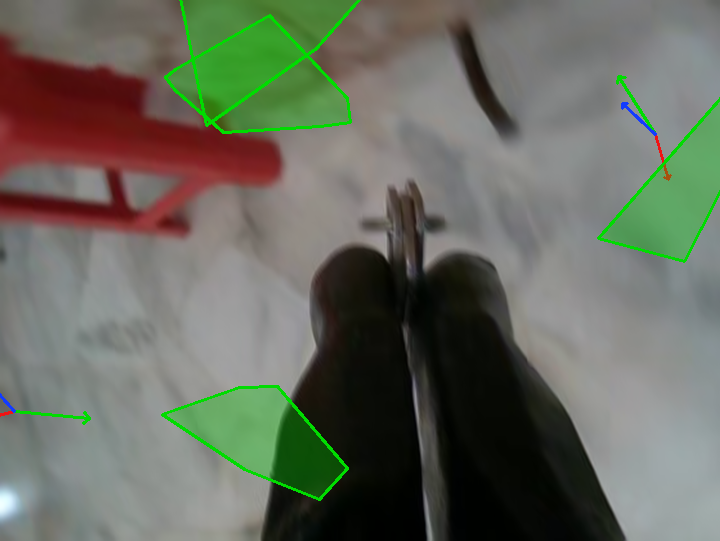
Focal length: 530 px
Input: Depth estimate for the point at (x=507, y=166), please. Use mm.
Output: 673 millimeters
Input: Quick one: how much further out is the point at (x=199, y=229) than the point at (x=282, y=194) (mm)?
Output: 162 millimeters
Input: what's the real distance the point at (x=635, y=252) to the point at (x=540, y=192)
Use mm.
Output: 133 millimeters
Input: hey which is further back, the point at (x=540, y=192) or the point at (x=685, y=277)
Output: the point at (x=540, y=192)
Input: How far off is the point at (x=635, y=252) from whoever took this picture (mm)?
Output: 586 millimeters
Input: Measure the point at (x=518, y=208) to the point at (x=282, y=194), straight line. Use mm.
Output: 425 millimeters
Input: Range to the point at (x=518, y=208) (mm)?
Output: 663 millimeters
